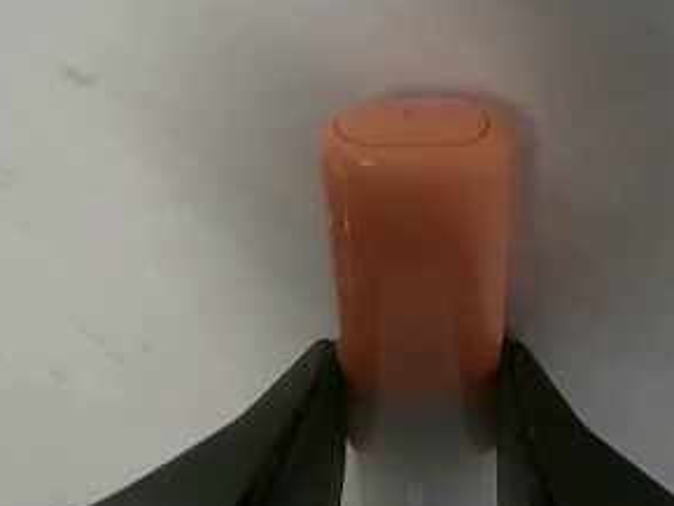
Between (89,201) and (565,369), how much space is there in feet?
0.268

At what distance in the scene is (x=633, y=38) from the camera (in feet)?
0.362

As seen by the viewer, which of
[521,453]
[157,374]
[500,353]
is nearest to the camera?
[521,453]

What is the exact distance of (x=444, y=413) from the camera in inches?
5.39

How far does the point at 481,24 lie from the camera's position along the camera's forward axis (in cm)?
11.5

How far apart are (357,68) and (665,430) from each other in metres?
0.081

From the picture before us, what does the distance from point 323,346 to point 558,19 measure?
0.192ft

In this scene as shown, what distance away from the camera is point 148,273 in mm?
160

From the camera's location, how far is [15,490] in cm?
21.4

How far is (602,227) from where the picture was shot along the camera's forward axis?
0.423 ft

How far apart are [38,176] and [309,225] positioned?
44 millimetres

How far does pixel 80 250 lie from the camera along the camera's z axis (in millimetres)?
160

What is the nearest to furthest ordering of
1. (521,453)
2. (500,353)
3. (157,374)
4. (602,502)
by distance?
1. (602,502)
2. (521,453)
3. (500,353)
4. (157,374)

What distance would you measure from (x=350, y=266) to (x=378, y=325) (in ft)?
0.034

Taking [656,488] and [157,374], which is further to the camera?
[157,374]

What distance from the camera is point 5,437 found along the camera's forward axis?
20.2 cm

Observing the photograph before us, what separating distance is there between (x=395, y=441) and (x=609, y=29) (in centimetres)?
7.0

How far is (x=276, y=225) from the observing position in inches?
5.72

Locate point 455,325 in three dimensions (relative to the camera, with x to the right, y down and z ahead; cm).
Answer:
(1.7, 1.0, 12.5)

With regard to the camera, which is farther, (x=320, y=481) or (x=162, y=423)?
(x=162, y=423)

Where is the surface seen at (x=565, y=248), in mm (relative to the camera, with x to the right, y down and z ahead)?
(34, -1, 133)

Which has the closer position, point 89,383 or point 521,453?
point 521,453

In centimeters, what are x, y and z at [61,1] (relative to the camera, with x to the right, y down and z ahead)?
(-3.7, -3.4, 13.1)
